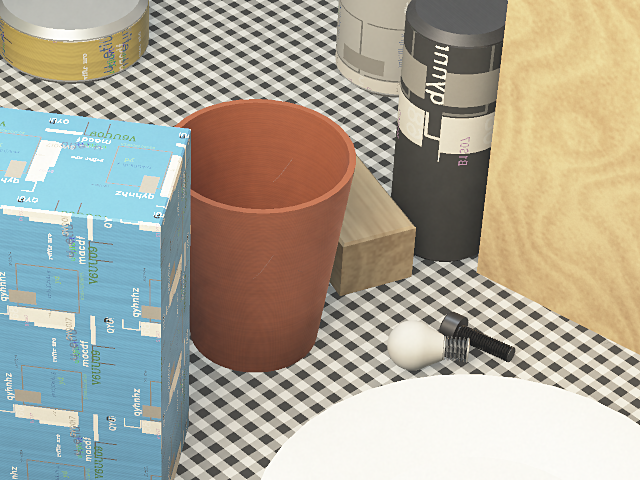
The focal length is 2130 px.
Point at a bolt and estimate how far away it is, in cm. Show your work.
Position in the image: (478, 340)
Edge pixels: (442, 321), (513, 356)
Apparent size = √((513 − 442)² + (356 − 321)²) = 79 px
True size ≈ 3.7 cm
Depth = focal length × true size ÷ apparent size = 2130 × 3.7 ÷ 79 = 99.8 cm
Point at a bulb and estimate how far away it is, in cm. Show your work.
Position in the image: (423, 346)
Edge pixels: (388, 340), (467, 356)
Apparent size = √((467 − 388)² + (356 − 340)²) = 81 px
True size ≈ 3.8 cm
Depth = focal length × true size ÷ apparent size = 2130 × 3.8 ÷ 81 = 99.9 cm
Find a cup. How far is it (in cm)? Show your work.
Position in the image: (263, 251)
Edge pixels: (261, 99), (282, 368)
Apparent size = √((282 − 261)² + (368 − 99)²) = 270 px
True size ≈ 12.5 cm
Depth = focal length × true size ÷ apparent size = 2130 × 12.5 ÷ 270 = 98.6 cm
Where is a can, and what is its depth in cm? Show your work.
Position in the image: (447, 121)
Edge pixels: (397, 122), (492, 133)
Apparent size = √((492 − 397)² + (133 − 122)²) = 96 px
True size ≈ 4.7 cm
Depth = focal length × true size ÷ apparent size = 2130 × 4.7 ÷ 96 = 104.3 cm
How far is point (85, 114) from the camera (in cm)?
114.6
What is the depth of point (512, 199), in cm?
101.5
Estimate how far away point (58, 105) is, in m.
1.151
